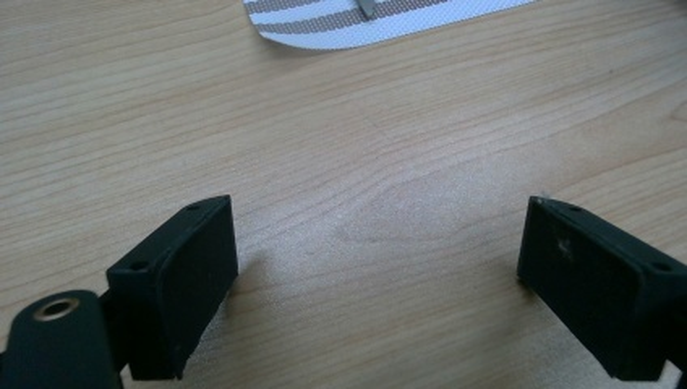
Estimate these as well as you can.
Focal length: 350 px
(1) If I'm looking through this camera, how far away is the surface at column 140, row 365? Reply in plain English.
Solution: From the viewpoint of this photo, the surface at column 140, row 365 is 2.6 in away.
(2) Tell me which of the surface at column 174, row 111 and the surface at column 592, row 266 sits nearer to the lens. Reply in plain English.
Solution: Comparing how far the surface at column 174, row 111 and the surface at column 592, row 266 are from the camera, the nearer is the surface at column 592, row 266.
(3) Give me the range from the camera to the surface at column 292, row 62. Reply in plain English.
Solution: Measured from the camera, the surface at column 292, row 62 is 5.8 in away.
(4) What's the distance to the surface at column 211, row 106 from the camera position? Reply in plain English.
Solution: The camera sees the surface at column 211, row 106 at a depth of 5.4 in.
(5) What depth would a depth sensor at the camera report for the surface at column 112, row 76? Reply in plain English.
Solution: From the look of it, the surface at column 112, row 76 is 5.7 in from the camera.
(6) What depth would a depth sensor at the camera report for the surface at column 551, row 359? Reply in plain English.
Solution: From the look of it, the surface at column 551, row 359 is 3.6 in from the camera.
(7) Give an estimate of the distance between the surface at column 592, row 266 and the surface at column 551, row 359. Reply in plain English.
Solution: The distance from the surface at column 592, row 266 to the surface at column 551, row 359 is 1.5 in.
